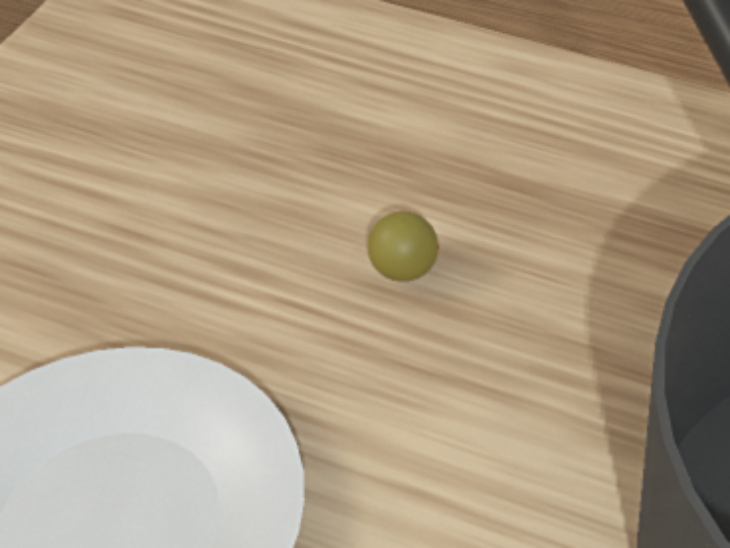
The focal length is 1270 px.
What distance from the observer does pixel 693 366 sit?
445mm

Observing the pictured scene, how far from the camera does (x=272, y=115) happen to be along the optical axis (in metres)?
0.626

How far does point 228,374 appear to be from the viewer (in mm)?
506

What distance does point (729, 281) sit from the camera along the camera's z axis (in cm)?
42.8
